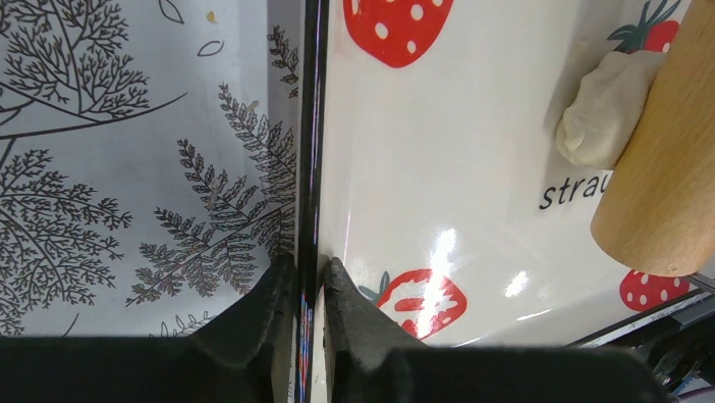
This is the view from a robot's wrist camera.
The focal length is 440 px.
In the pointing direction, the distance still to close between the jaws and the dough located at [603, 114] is 46 millimetres.
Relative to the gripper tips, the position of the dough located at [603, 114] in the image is higher.
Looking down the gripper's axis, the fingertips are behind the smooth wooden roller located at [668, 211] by 16 millimetres.
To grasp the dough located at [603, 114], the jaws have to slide right.
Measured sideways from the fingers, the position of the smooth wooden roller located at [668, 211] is 128 millimetres to the right.
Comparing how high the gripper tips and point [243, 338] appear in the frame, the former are higher.
